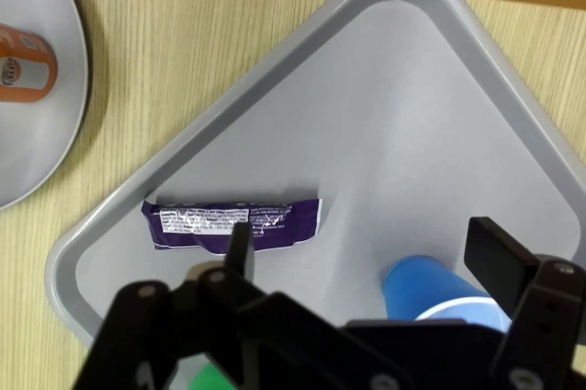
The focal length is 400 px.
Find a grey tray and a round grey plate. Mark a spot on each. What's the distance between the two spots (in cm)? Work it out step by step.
Grey tray: pixel (423, 135), depth: about 31.9 cm
Round grey plate: pixel (21, 141), depth: about 32.9 cm
Difference across the image: about 32.8 cm
Depth difference = 32.9 - 31.9 = 1.0 cm
Distance = sqrt(difference across the image^2 + depth difference^2) = sqrt(32.8^2 + 1.0^2) = 32.8 cm
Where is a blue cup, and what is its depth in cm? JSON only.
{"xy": [426, 292], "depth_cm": 26.4}
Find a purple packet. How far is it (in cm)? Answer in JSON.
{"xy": [228, 213], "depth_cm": 31.9}
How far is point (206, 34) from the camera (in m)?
0.310
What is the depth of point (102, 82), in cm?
32.1
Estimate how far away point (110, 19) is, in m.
0.310
